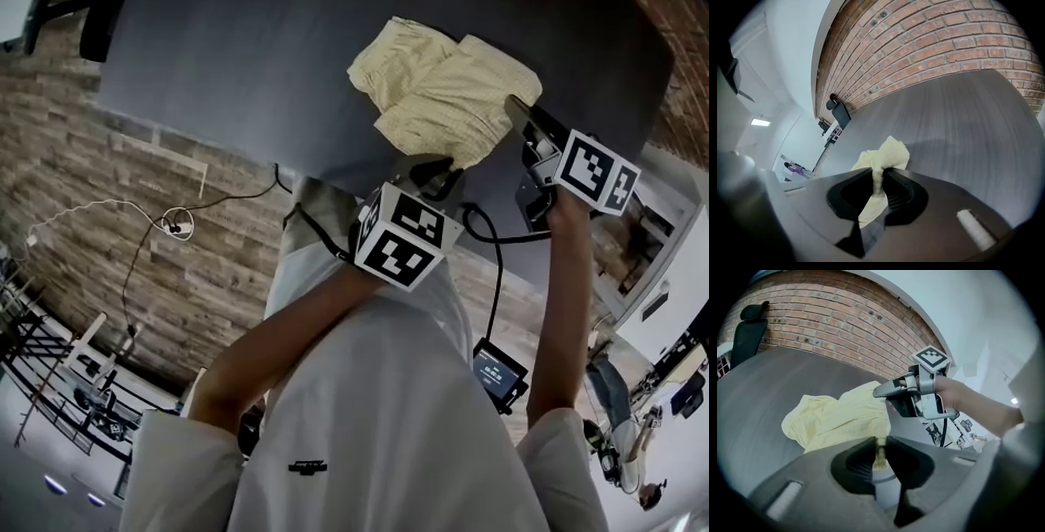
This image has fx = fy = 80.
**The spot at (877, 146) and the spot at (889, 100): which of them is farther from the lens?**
The spot at (889, 100) is the more distant one.

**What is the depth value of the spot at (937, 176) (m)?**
Looks like 0.130m.

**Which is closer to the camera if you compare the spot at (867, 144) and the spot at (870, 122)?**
The spot at (867, 144) is nearer.

